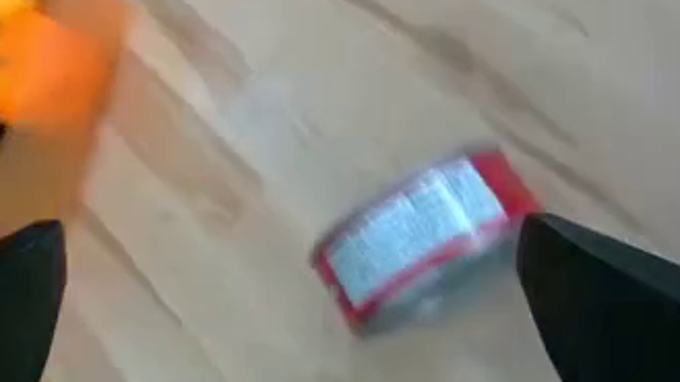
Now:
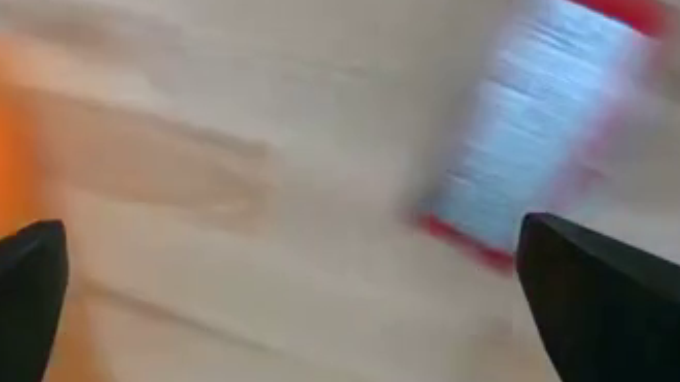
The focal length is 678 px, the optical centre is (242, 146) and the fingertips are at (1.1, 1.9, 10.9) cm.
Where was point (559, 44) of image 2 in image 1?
[450, 188]
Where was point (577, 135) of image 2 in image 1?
[431, 249]
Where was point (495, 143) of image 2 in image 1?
[381, 227]
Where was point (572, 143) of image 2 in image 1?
[426, 253]
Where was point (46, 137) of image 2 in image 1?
[120, 89]
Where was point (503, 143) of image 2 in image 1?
[385, 229]
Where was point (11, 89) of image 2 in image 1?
[117, 44]
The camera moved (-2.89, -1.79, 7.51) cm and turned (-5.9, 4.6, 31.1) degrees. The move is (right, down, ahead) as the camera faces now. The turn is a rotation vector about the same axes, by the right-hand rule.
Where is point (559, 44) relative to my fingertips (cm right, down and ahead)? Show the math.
In image 1: (450, 188)
Lens distortion: small
Corrected for the turn = (450, 188) rotated by (5.9, -4.6, -31.1) degrees = (369, 24)
Shift in x = 369 − 559 = -190 px
Pixels from centre = 369 − 242 = 127 px
Depth = (focal length × move right − pixels from centre × move ahead) / shift = (678 × (-2.89) − 127 × 7.51) / (-190) = (-1959.42 − 953.77) / (-190) = -2913.19 / (-190) = 15.3 cm
Right of the camera = (x − centre x) × depth / focal length = (559 − 242) × 15.3 / 678 = 7.2 cm
Down from the camera = (y − centre y) × depth / focal length = (44 − 146) × 15.3 / 678 = -2.3 cm
Offset = (right, down, depth) − fingertips = (7.2, -2.3, 15.3) − (1.1, 1.9, 10.9) = (6.1, -4.2, 4.4) cm
Between the fingers? no
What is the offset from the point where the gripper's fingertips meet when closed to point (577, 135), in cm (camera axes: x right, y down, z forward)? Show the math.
In image 1: (431, 249)
Lens distortion: small
Corrected for the turn = (431, 249) rotated by (5.9, -4.6, -31.1) degrees = (383, 85)
Shift in x = 383 − 577 = -194 px
Pixels from centre = 383 − 242 = 141 px
Depth = (focal length × move right − pixels from centre × move ahead) / shift = (678 × (-2.89) − 141 × 7.51) / (-194) = (-1959.42 − 1058.91) / (-194) = -3018.33 / (-194) = 15.6 cm
Right of the camera = (x − centre x) × depth / focal length = (577 − 242) × 15.6 / 678 = 7.7 cm
Down from the camera = (y − centre y) × depth / focal length = (135 − 146) × 15.6 / 678 = -0.3 cm
Offset = (right, down, depth) − fingertips = (7.7, -0.3, 15.6) − (1.1, 1.9, 10.9) = (6.6, -2.2, 4.7) cm
Between the fingers? no
